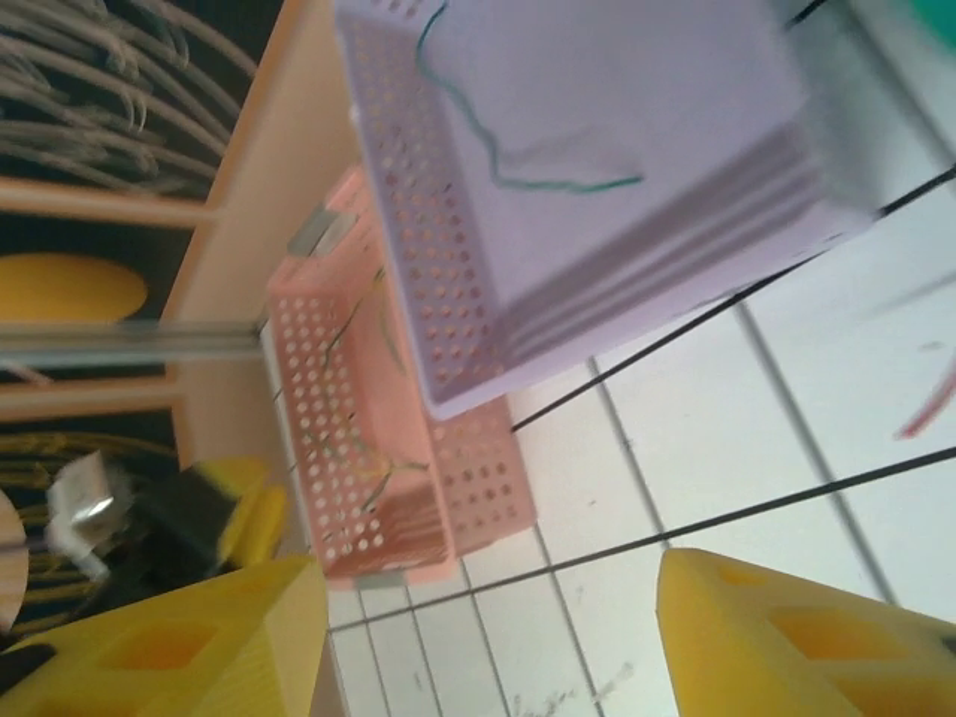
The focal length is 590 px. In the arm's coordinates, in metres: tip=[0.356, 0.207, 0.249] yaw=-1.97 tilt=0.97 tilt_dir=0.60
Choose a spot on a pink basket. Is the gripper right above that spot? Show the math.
Pink basket: at (456, 493)
Where the gripper would land: (934, 439)
Gap right in the picture ≈ -0.229 m
Gap up in the picture ≈ -0.047 m
Picture right, in the arm's axes = (cos(yaw), sin(yaw)) = (cos(-1.97), sin(-1.97)) = (-0.389, -0.921)
Picture up, in the arm's axes = (-sin(yaw), cos(yaw)) = (0.921, -0.389)
Move = gap right × picture right + gap up × picture up = -0.229 × (-0.389, -0.921) + (-0.047) × (0.921, -0.389) = (0.046, 0.229) m
Target = tip + move = (0.356, 0.207) + (0.046, 0.229) = (0.402, 0.436) m
Distance to move = √(0.046² + 0.229²) = 0.234 m
Lined up (within 0.02 m)? 0.234 ≥ 0.02, so no
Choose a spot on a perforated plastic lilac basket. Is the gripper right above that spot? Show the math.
Perforated plastic lilac basket: at (519, 283)
Where the gripper would land: (934, 439)
Gap right in the picture ≈ -0.236 m
Gap up in the picture ≈ 0.090 m
Picture right, in the arm's axes = (cos(yaw), sin(yaw)) = (cos(-1.97), sin(-1.97)) = (-0.389, -0.921)
Picture up, in the arm's axes = (-sin(yaw), cos(yaw)) = (0.921, -0.389)
Move = gap right × picture right + gap up × picture up = -0.236 × (-0.389, -0.921) + 0.090 × (0.921, -0.389) = (0.175, 0.182) m
Target = tip + move = (0.356, 0.207) + (0.175, 0.182) = (0.531, 0.389) m
Distance to move = √(0.175² + 0.182²) = 0.252 m
Lined up (within 0.02 m)? 0.252 ≥ 0.02, so no
